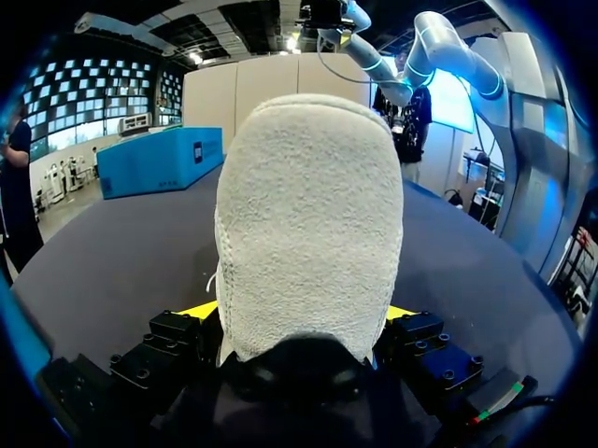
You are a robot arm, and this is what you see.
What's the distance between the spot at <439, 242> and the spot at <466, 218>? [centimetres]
Straight line: 19.5 cm.

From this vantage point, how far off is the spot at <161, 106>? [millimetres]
Somewhere near 3303 mm.

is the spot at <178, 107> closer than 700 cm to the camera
Yes.

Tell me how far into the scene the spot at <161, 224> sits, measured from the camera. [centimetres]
It's 24.1 cm away.

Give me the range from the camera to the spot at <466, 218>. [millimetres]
The camera is 313 mm from the spot at <466, 218>.

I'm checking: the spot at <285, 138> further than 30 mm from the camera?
Yes.

